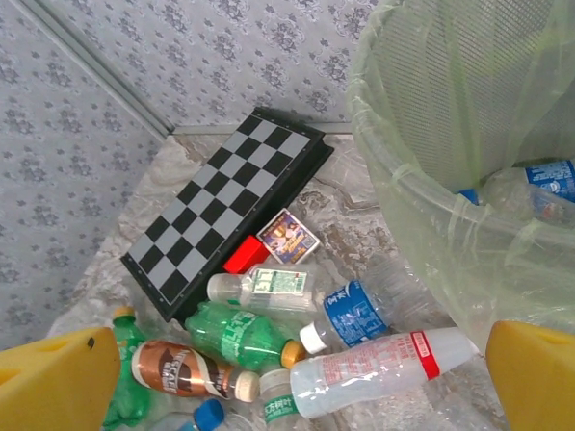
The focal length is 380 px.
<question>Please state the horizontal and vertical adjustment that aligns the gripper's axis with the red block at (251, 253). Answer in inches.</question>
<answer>Left: 2.6 inches, down: 8.7 inches.</answer>
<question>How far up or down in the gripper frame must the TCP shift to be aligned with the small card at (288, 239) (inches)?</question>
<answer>Down: 8.0 inches.</answer>
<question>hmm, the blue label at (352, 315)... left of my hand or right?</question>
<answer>Right.</answer>
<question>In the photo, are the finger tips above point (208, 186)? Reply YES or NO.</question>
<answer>NO.</answer>
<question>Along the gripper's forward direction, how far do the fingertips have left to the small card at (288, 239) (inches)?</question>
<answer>About 15.2 inches.</answer>
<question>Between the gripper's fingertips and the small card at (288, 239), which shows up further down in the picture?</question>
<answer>The gripper's fingertips.</answer>
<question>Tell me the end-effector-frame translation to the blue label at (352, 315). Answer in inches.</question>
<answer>Right: 2.2 inches, down: 7.9 inches, forward: 9.1 inches.</answer>
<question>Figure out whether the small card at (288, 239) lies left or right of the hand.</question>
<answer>Left.</answer>
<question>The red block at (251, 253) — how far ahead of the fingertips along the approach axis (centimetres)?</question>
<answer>About 37.8 centimetres.</answer>
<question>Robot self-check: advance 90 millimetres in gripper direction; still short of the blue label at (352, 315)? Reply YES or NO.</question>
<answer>YES.</answer>
